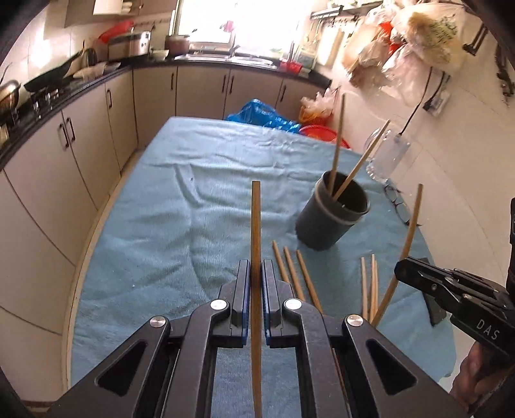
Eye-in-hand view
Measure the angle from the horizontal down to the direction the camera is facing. 47°
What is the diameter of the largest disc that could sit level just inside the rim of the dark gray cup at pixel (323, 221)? 0.071 m
